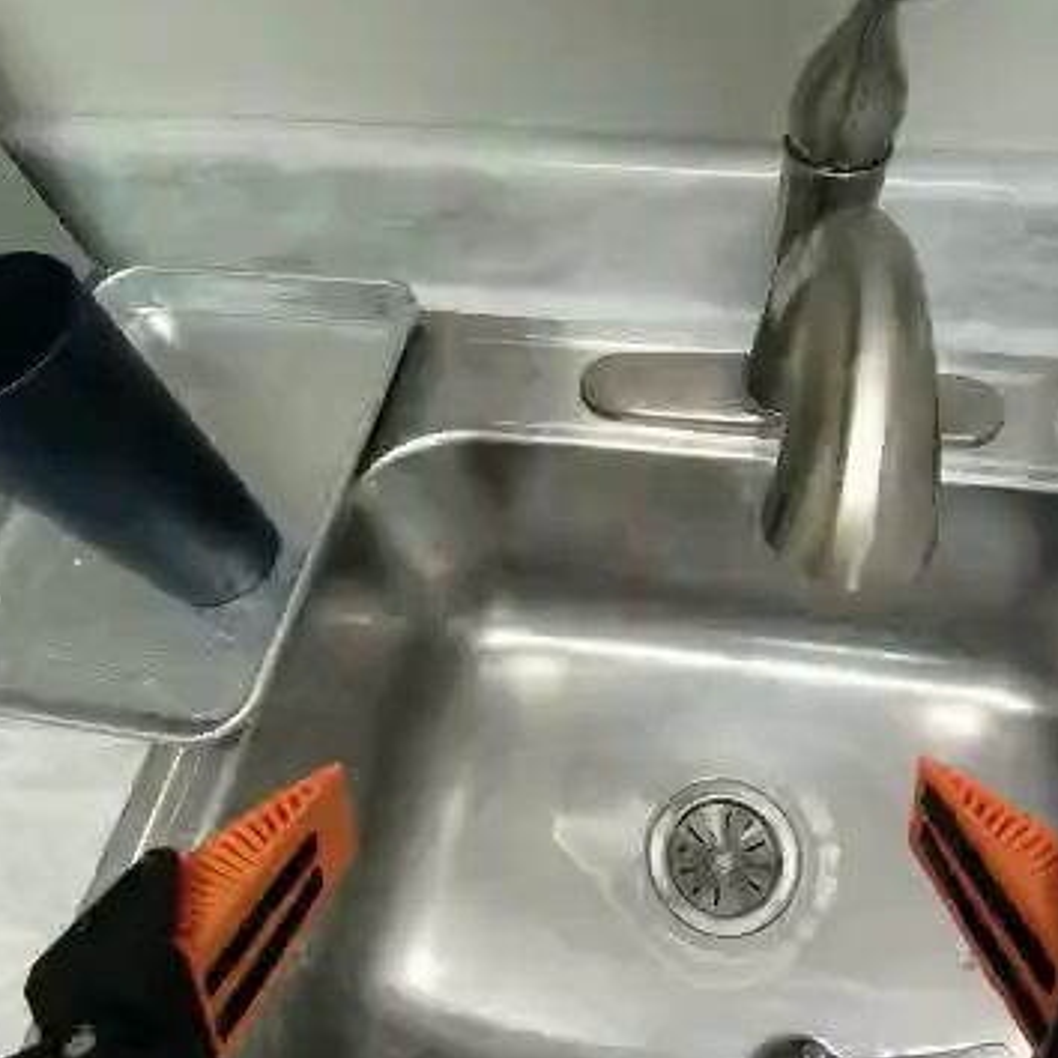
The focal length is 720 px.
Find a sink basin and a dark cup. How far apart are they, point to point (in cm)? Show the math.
Sink basin: at (629, 745), depth ≈ 57.4 cm
Dark cup: at (103, 467), depth ≈ 29.8 cm
Offset in the image plane ≈ 27.7 cm
Depth offset = 57.4 − 29.8 = 27.6 cm
Straight-line distance = √(offset in the image plane² + depth offset²) = √(27.7² + 27.6²) = 39.1 cm
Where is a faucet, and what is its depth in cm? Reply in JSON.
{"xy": [841, 363], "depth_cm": 20.5}
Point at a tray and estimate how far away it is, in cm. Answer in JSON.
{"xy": [10, 620], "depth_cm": 40.8}
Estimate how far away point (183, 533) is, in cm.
35.1
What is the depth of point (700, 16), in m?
0.366
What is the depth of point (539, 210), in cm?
44.8
